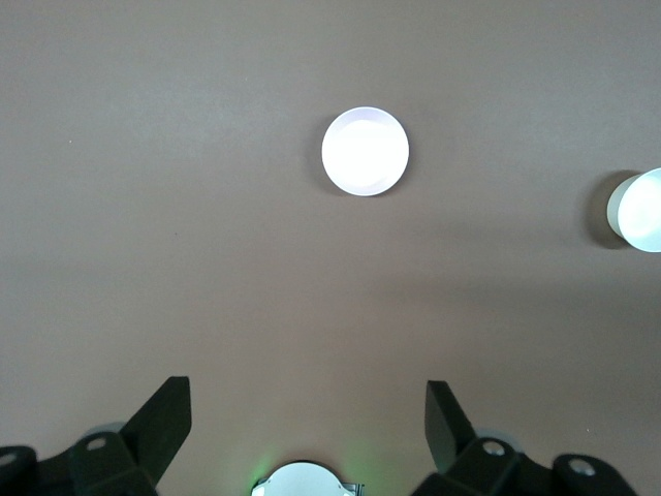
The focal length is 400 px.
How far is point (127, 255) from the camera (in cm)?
64.4
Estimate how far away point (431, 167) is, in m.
0.597
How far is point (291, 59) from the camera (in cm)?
57.4
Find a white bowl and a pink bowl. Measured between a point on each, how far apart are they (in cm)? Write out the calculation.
White bowl: pixel (639, 209), depth ≈ 57.7 cm
Pink bowl: pixel (366, 151), depth ≈ 58.7 cm
Difference across the image ≈ 40.7 cm
Depth difference = 58.7 - 57.7 = 1.0 cm
Straight-line distance = sqrt(difference across the image^2 + depth difference^2) = sqrt(40.7^2 + 1.0^2) = 40.7 cm
